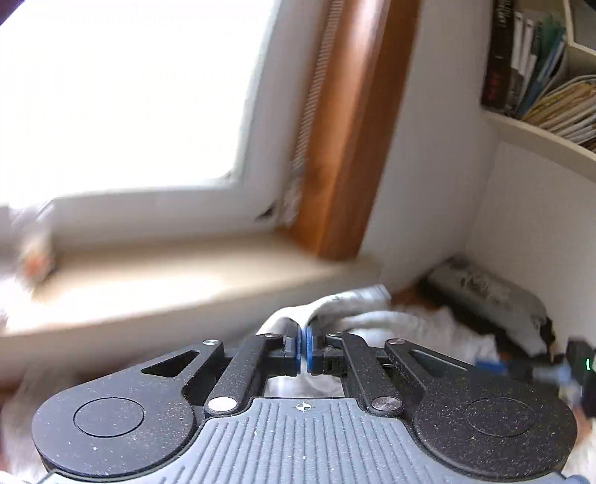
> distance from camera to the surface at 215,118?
About 31.2 cm.
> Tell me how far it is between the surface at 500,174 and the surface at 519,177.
About 6.3 cm.
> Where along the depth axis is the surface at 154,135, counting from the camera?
About 27.4 cm.
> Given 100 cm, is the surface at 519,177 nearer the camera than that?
Yep.
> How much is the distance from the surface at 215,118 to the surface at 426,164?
About 34.9 cm.
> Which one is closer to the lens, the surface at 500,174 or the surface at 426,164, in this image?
The surface at 426,164.
